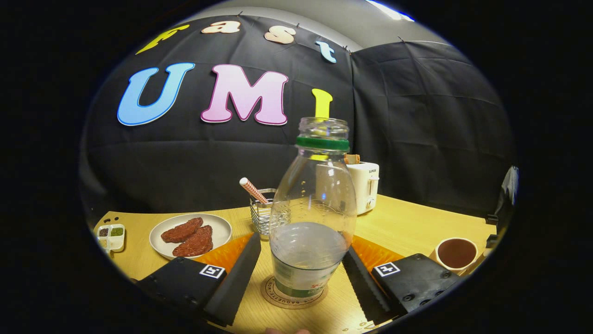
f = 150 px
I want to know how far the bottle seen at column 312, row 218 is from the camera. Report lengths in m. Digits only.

0.083

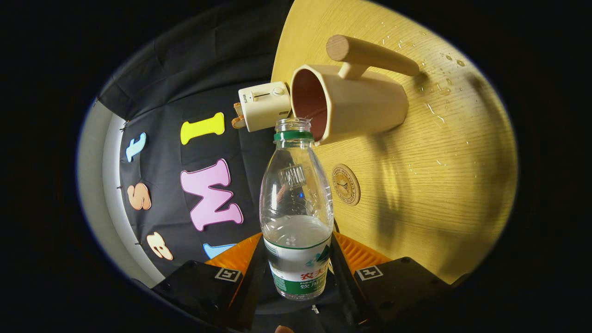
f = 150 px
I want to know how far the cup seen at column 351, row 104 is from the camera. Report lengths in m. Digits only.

0.090

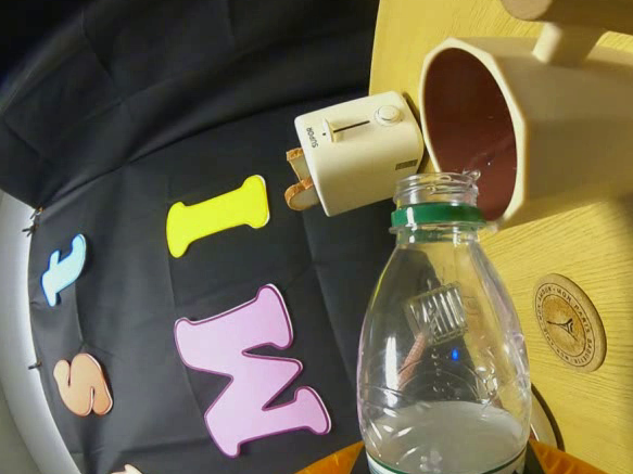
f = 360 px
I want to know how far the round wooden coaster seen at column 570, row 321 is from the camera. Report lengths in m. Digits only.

0.213

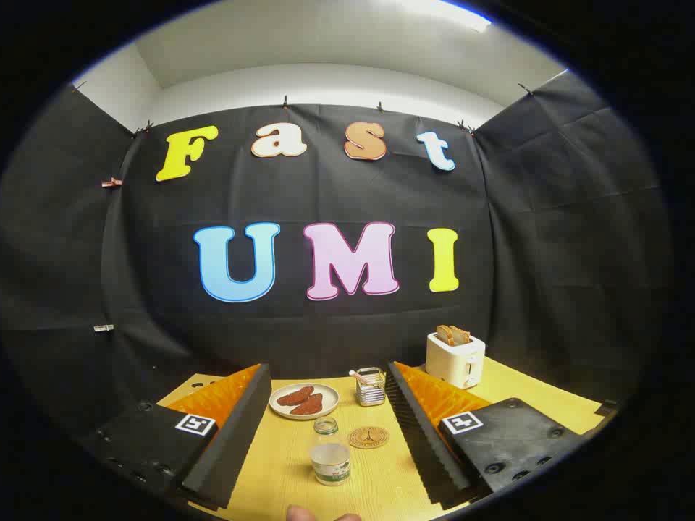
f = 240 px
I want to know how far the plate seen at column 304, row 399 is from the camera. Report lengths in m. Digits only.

0.552

